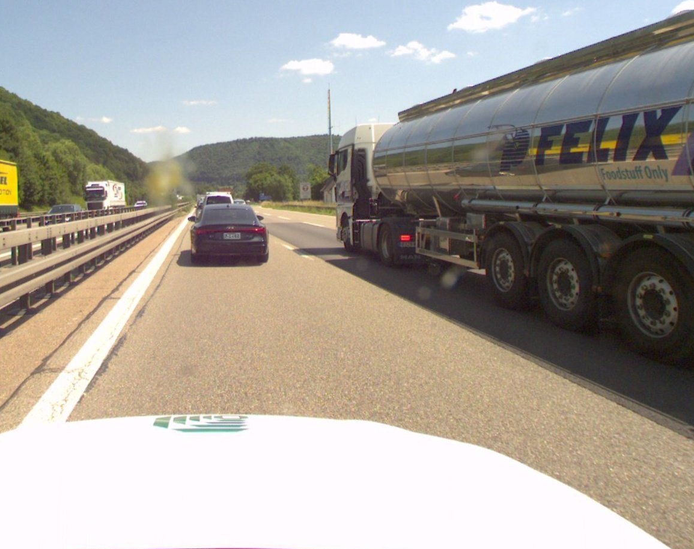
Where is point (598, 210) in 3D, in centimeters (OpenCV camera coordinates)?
(255, -73, 712)

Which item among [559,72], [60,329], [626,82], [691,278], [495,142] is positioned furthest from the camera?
[495,142]

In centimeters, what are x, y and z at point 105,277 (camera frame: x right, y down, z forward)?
(-477, 12, 1087)

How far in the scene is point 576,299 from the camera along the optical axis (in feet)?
24.4

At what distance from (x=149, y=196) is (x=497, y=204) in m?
36.7

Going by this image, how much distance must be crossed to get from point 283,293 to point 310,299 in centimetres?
67

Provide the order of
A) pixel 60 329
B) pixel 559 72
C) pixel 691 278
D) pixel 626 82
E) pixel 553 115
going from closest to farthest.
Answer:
pixel 691 278
pixel 60 329
pixel 626 82
pixel 553 115
pixel 559 72

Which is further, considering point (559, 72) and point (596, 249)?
point (559, 72)

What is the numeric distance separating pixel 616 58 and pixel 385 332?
4065 mm

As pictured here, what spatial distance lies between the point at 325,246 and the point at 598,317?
12084mm

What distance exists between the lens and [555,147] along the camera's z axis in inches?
304

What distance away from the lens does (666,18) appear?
685cm

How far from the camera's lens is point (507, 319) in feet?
26.4

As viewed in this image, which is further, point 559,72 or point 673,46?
point 559,72

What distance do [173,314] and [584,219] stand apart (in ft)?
17.5

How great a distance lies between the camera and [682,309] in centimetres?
611

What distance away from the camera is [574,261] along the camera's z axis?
7433 millimetres

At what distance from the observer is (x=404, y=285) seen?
1064 cm

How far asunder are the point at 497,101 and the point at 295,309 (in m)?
4.37

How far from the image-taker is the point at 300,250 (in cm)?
1745

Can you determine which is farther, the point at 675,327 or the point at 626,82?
the point at 626,82

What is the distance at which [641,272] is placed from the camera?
651 centimetres

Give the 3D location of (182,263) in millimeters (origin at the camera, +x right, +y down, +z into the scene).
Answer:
(-3930, -209, 13497)
